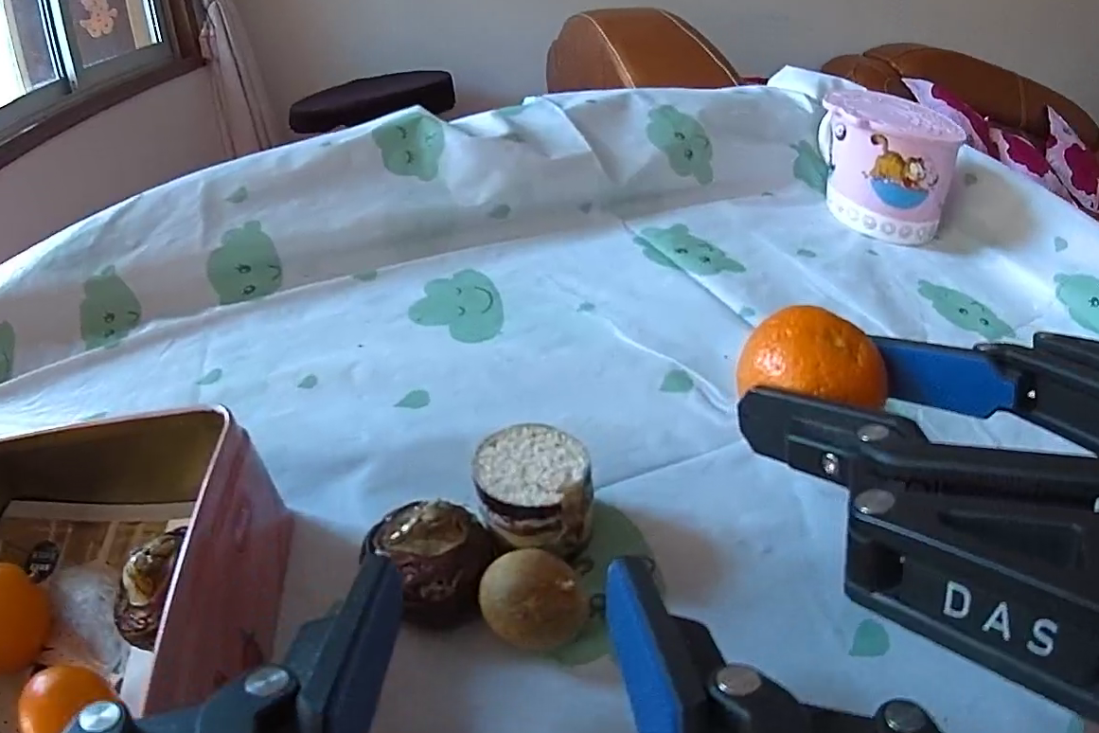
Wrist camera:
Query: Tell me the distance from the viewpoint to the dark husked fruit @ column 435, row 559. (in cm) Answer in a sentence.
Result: The depth of the dark husked fruit @ column 435, row 559 is 14.4 cm.
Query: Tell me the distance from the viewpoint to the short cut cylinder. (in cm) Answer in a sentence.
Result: The depth of the short cut cylinder is 14.8 cm.
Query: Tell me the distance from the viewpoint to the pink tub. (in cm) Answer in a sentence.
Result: The depth of the pink tub is 27.0 cm.
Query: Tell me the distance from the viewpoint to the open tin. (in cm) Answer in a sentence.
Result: The depth of the open tin is 13.1 cm.
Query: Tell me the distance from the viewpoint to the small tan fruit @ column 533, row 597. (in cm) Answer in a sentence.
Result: The depth of the small tan fruit @ column 533, row 597 is 13.3 cm.
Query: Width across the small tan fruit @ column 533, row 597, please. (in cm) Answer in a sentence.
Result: From the image, the width of the small tan fruit @ column 533, row 597 is estimated at 2.8 cm.
